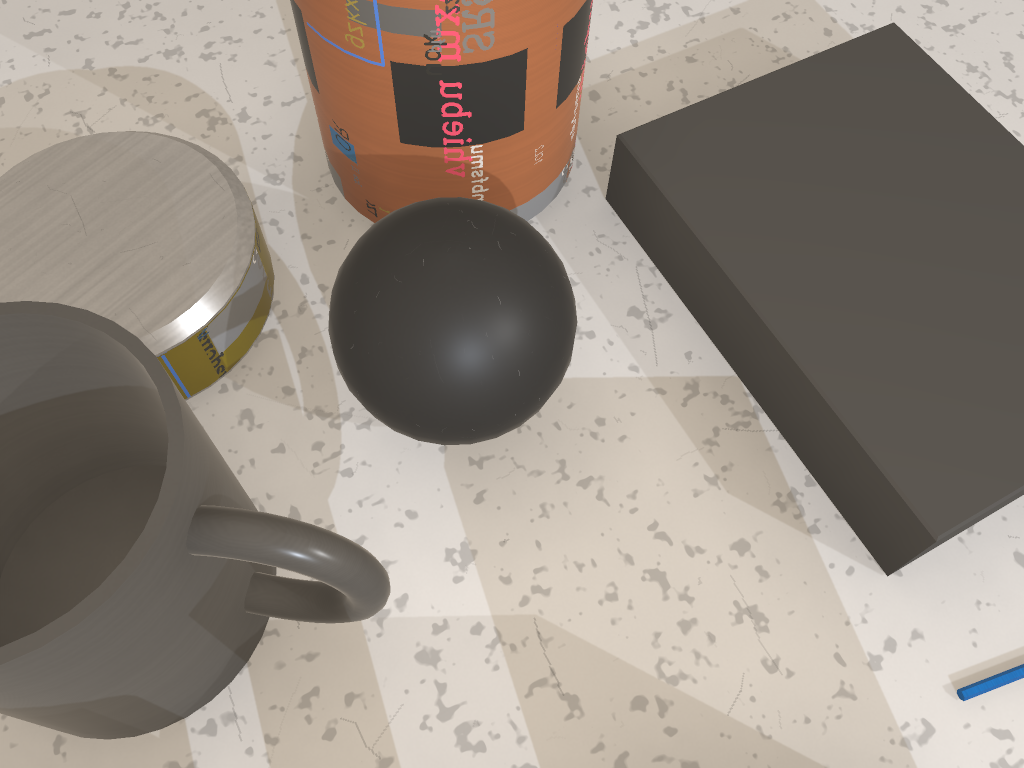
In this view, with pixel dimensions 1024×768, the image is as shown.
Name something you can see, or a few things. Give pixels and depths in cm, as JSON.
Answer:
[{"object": "can", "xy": [141, 246], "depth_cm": 25.1}, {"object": "box", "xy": [854, 275], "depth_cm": 25.5}]

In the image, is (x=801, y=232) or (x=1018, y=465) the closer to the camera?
(x=1018, y=465)

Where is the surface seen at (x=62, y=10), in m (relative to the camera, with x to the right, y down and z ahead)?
(-0.173, -0.144, 0.344)

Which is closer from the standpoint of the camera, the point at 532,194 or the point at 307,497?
the point at 307,497

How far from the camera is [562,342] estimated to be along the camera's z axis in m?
0.227

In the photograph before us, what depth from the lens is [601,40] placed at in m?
0.344

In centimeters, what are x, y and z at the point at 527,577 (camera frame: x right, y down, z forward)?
(0.4, 5.3, 24.5)

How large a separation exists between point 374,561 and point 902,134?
212mm

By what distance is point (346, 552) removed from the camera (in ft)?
0.588

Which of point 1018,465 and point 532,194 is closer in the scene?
point 1018,465

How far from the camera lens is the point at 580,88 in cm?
27.3

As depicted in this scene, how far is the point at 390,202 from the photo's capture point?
0.277 meters

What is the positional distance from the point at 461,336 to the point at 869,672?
5.47 inches

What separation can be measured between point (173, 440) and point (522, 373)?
8.4 cm

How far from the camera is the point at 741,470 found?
0.261 m

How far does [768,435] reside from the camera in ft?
0.875

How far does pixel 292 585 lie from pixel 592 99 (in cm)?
20.7

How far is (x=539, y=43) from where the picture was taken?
231 millimetres
